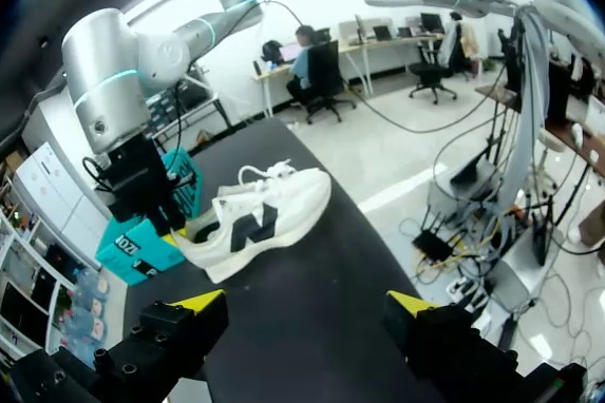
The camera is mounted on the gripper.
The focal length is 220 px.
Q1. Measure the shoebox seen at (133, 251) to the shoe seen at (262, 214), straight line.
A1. around 39 centimeters

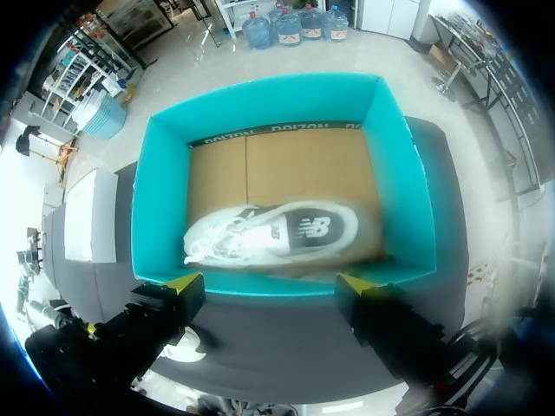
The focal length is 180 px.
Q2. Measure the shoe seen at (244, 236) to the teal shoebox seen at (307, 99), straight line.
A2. around 24 centimeters

